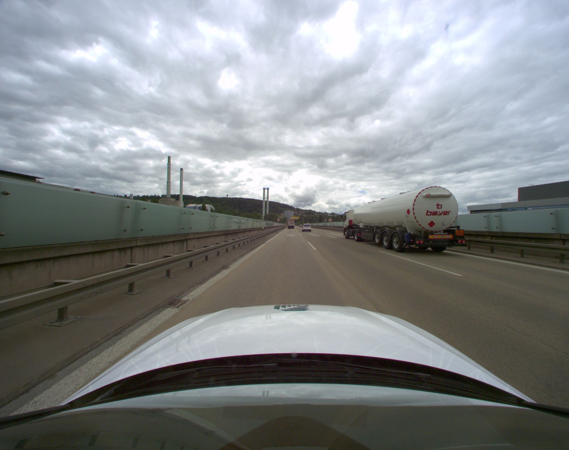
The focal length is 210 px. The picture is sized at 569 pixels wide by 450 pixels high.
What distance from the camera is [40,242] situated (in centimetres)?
364

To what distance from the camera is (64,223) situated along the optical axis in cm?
403

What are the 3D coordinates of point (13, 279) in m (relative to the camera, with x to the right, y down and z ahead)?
(-4.22, 0.84, 3.26)

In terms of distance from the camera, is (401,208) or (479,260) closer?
(479,260)

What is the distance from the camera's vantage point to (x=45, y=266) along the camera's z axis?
3694 mm

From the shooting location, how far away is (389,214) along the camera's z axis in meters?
12.8

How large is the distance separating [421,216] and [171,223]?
10612 mm

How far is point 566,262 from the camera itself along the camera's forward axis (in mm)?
7634

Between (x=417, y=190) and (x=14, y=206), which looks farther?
(x=417, y=190)

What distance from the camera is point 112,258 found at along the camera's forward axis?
5.08 metres

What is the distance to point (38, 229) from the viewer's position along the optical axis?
143 inches

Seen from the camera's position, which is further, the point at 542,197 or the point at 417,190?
the point at 542,197

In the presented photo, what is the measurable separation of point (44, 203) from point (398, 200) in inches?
525

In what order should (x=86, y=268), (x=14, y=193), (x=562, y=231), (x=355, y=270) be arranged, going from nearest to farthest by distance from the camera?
(x=14, y=193)
(x=86, y=268)
(x=355, y=270)
(x=562, y=231)

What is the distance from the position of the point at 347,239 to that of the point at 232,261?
15339 millimetres

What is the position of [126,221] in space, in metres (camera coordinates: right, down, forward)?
(-4.21, -0.05, 5.54)

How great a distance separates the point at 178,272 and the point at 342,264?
563 centimetres

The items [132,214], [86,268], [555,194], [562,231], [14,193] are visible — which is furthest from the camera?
[555,194]

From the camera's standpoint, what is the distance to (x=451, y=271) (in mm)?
6831

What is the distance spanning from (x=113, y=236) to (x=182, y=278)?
1887 mm

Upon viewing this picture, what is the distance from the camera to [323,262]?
8.67 metres

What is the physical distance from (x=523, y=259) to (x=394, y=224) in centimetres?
533

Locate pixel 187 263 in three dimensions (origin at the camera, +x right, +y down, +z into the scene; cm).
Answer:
(-358, 140, 756)
